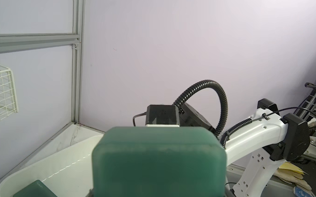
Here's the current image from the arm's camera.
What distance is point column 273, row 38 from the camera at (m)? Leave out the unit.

0.599

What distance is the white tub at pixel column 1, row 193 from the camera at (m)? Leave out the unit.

0.402

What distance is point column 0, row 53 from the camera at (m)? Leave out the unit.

0.420

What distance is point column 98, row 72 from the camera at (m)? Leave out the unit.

0.745

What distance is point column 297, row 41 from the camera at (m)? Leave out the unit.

0.590

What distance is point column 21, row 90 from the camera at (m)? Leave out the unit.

0.510

